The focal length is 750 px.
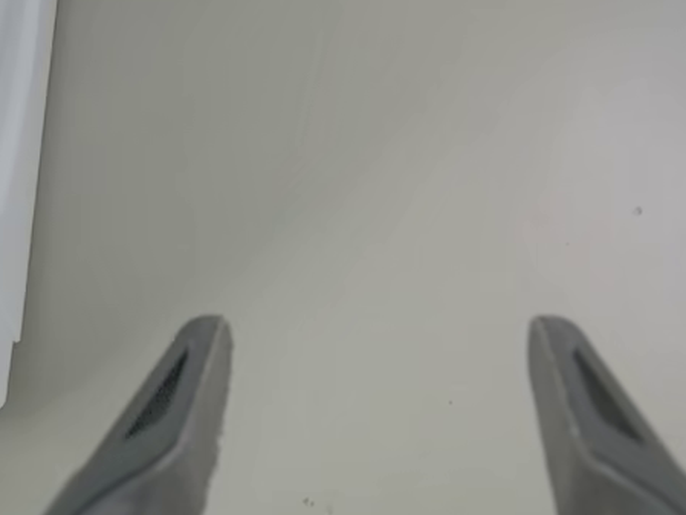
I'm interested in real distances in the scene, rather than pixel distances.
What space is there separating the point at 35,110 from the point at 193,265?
16.6cm

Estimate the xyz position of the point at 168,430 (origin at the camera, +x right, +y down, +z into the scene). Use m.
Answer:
(-0.020, 0.020, 0.088)

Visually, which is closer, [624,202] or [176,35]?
[624,202]

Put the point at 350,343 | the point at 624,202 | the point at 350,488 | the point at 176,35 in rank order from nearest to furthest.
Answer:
the point at 350,488 < the point at 350,343 < the point at 624,202 < the point at 176,35

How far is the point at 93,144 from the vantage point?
22.49 inches

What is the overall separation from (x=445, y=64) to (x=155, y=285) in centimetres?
31.2

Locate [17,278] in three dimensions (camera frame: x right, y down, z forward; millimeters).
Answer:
(-194, 13, 454)

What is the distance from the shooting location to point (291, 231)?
532 millimetres

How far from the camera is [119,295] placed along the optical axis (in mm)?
495

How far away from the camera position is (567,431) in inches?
3.45

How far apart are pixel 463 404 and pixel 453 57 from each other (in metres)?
0.323

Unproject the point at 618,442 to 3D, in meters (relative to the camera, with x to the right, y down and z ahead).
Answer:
(0.031, 0.021, 0.084)

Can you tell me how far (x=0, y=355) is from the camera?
406mm

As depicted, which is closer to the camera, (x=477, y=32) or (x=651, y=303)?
(x=651, y=303)

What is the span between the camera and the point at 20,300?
45.5 cm

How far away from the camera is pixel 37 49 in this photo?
1.857 ft

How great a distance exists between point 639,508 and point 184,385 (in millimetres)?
56

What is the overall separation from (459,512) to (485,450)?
42mm

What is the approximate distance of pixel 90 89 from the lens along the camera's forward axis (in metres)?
0.605

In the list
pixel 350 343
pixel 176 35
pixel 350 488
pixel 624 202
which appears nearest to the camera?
pixel 350 488

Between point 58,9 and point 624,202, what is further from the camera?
point 58,9

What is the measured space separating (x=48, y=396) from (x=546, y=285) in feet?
1.076

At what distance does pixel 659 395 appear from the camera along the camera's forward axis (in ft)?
1.538
